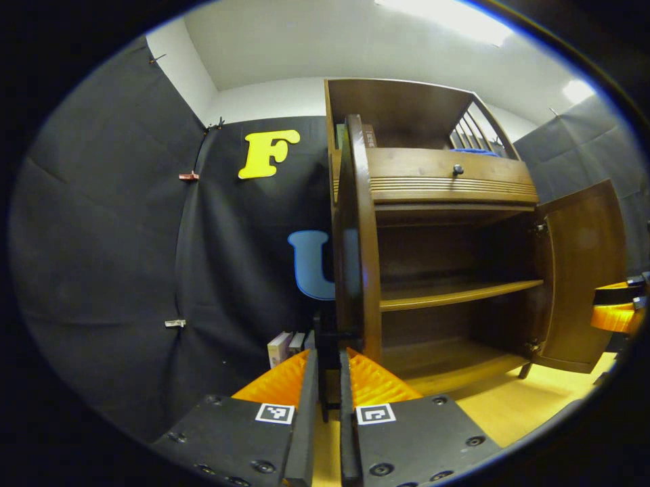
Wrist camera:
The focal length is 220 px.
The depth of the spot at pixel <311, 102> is 113.9cm.
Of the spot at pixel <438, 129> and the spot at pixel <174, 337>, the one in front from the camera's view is the spot at pixel <174, 337>.
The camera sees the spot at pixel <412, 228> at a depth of 76.2cm.
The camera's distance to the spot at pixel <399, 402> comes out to 5.8cm.
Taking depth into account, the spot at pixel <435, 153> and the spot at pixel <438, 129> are 57.8cm apart.
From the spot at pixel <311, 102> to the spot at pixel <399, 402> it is 156.2cm.
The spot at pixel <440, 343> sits 69.7cm from the camera.
